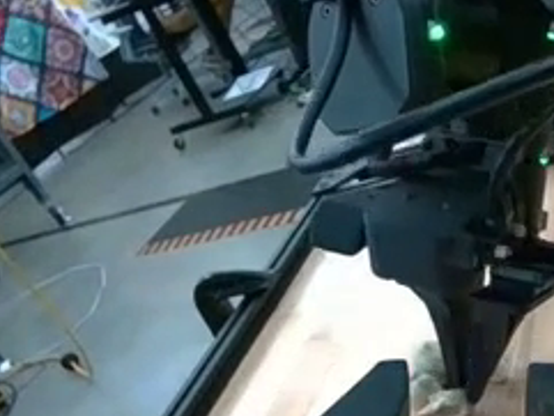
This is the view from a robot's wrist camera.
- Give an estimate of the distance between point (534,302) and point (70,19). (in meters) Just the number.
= 6.06
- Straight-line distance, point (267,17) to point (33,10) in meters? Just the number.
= 1.80
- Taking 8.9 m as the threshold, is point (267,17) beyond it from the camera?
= no
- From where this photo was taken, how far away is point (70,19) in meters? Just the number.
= 6.01
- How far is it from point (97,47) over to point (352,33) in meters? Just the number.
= 6.08
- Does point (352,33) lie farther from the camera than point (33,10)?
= no
